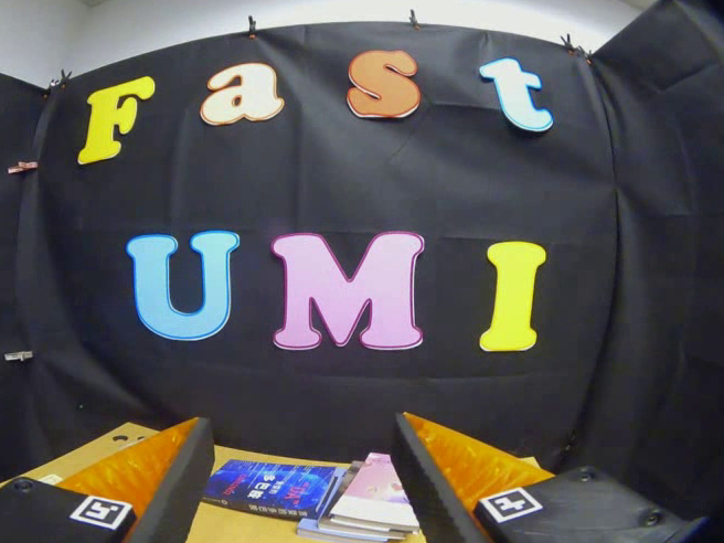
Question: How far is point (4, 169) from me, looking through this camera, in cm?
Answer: That's 73.5 cm.

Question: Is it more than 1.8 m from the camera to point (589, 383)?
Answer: nope

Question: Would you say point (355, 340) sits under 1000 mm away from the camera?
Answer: yep

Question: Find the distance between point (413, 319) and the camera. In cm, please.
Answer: It's about 85.9 cm away.

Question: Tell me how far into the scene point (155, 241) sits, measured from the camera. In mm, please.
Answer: Maybe 867 mm.

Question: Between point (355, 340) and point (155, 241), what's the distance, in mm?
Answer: 617 mm or so.

